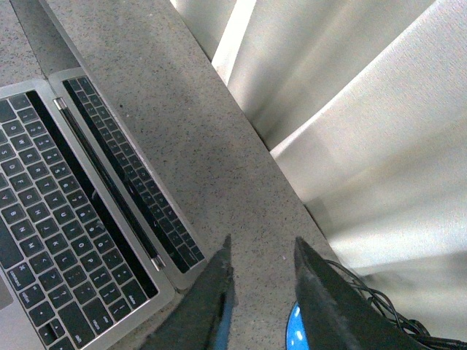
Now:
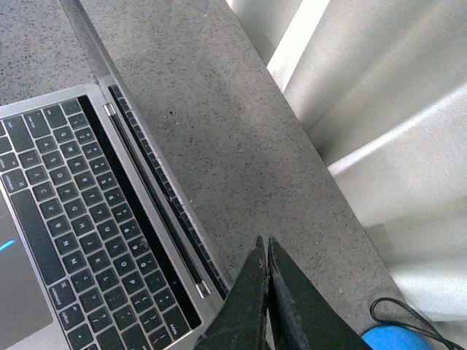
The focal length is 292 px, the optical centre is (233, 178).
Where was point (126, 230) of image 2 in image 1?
[82, 214]
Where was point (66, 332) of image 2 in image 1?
[27, 310]
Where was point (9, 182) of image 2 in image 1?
out of view
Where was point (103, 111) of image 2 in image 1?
[53, 106]
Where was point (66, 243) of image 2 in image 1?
[22, 229]
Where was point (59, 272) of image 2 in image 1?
[17, 256]
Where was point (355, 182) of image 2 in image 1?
[292, 162]
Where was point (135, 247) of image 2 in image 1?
[91, 229]
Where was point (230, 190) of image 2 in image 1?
[180, 175]
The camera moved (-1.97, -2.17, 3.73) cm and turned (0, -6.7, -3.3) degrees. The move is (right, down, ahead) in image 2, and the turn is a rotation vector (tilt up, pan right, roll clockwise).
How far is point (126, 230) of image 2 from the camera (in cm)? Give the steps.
In image 1: (82, 214)
Lens distortion: small
With the camera's turn undone = (82, 214) rotated by (0, 6.7, 3.3) degrees = (121, 205)
Disparity in y = 205 - 230 = -25 px
Pixels from centre = 205 - 178 = 27 px
Depth = (focal length × move down - pixels from centre × move ahead) / disparity = (292 × (-2.17) - 27 × 3.73) / (-25) = (-633.64 - 100.71) / (-25) = -734.35 / (-25) = 29.4 cm
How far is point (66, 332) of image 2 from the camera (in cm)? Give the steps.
In image 1: (27, 310)
Lens distortion: small
With the camera's turn undone = (27, 310) rotated by (0, 6.7, 3.3) degrees = (68, 290)
Disparity in y = 290 - 332 = -42 px
Pixels from centre = 290 - 178 = 112 px
Depth = (focal length × move down - pixels from centre × move ahead) / disparity = (292 × (-2.17) - 112 × 3.73) / (-42) = (-633.64 - 417.76) / (-42) = -1051.4 / (-42) = 25.0 cm
